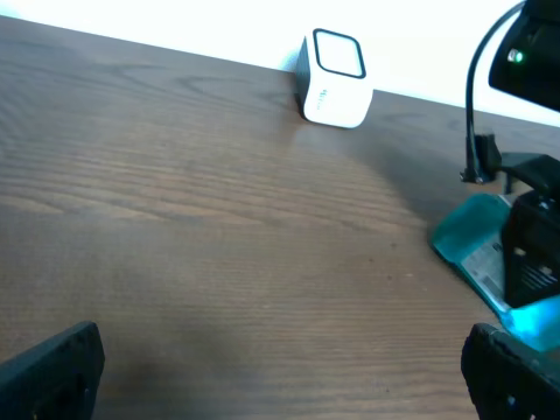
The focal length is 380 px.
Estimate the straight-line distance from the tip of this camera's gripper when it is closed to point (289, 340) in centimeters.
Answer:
17.3

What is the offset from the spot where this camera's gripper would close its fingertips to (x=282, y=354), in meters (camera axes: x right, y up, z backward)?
(0.003, -0.061, -0.154)

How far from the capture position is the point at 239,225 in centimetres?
32.5

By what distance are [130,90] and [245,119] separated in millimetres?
136

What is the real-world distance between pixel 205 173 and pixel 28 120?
169 millimetres

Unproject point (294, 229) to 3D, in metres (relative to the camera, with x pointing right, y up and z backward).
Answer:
(0.013, -0.017, -0.342)

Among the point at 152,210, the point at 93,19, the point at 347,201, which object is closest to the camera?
the point at 152,210

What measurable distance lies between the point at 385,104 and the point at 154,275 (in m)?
0.49

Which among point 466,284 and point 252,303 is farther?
point 466,284

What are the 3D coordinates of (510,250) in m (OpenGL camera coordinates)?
(0.180, -0.031, -0.293)

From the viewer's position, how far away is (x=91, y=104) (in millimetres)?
392

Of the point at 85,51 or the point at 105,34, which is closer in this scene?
the point at 85,51

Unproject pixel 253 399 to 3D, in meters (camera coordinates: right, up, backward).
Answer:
(-0.016, -0.112, -0.223)

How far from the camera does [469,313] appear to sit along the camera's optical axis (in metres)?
0.33

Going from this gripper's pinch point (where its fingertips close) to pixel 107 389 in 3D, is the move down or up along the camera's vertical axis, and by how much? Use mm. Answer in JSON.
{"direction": "down", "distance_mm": 64}

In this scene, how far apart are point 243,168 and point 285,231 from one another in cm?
8.9

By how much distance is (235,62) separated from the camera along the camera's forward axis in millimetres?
572

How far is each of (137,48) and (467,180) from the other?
449 mm

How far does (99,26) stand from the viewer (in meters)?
0.52

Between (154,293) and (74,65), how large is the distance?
0.33m

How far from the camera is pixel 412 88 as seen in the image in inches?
26.38

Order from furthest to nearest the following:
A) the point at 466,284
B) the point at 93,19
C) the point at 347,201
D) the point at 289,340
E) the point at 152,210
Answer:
1. the point at 93,19
2. the point at 347,201
3. the point at 466,284
4. the point at 152,210
5. the point at 289,340

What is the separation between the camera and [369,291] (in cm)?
31.2

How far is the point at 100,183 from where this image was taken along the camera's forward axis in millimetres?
314

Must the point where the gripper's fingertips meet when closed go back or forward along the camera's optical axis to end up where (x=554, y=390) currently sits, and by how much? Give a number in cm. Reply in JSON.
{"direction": "back", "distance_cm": 3.1}

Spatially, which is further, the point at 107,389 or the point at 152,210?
the point at 152,210

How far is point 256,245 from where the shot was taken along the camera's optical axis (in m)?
0.31
